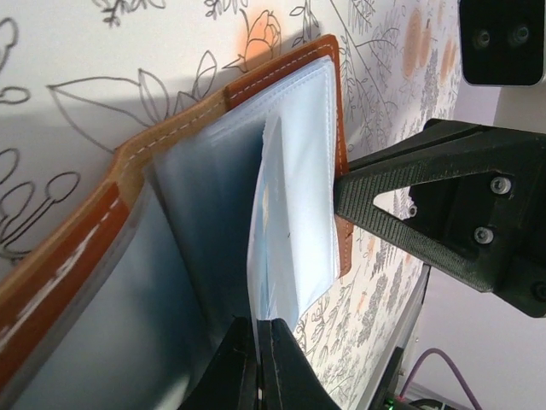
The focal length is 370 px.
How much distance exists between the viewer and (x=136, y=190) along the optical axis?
0.220 feet

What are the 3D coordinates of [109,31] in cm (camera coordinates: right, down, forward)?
(-2.7, -2.9, 6.0)

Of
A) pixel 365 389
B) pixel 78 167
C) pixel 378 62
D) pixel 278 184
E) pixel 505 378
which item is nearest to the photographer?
pixel 78 167

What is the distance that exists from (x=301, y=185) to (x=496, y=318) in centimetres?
66.2

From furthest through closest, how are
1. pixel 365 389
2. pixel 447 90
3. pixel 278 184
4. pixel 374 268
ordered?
pixel 447 90
pixel 365 389
pixel 374 268
pixel 278 184

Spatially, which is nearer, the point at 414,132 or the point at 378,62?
the point at 378,62

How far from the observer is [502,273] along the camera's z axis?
15.5 centimetres

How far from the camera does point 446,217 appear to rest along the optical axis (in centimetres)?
16.9

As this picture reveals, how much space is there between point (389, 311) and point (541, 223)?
0.27m

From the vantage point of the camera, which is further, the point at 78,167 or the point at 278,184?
the point at 278,184

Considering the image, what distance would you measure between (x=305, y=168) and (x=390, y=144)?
14.0 centimetres

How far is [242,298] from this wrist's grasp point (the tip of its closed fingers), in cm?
1.3

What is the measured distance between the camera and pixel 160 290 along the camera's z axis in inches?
3.04

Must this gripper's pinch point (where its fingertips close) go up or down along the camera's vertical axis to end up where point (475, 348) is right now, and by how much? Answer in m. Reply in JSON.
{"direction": "down", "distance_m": 0.219}

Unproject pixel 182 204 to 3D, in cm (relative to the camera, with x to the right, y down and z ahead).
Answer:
(-1.9, 0.0, 7.8)

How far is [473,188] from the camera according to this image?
0.510 feet

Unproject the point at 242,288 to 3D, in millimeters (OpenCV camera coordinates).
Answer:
(-9, 23, 103)

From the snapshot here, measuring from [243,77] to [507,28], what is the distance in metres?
0.13

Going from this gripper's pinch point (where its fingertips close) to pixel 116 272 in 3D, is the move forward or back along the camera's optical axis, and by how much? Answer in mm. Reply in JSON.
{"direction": "back", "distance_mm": 29}

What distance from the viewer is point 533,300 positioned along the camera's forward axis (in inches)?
5.75

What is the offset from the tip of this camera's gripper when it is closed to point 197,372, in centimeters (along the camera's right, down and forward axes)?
(-1.7, 1.0, 0.1)

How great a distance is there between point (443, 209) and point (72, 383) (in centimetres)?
15.7

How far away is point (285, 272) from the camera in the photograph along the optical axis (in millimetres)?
118

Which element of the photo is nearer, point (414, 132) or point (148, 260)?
point (148, 260)

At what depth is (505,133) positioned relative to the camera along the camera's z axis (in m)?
0.15

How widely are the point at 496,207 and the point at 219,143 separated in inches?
4.81

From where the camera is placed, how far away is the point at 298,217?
12.1 cm
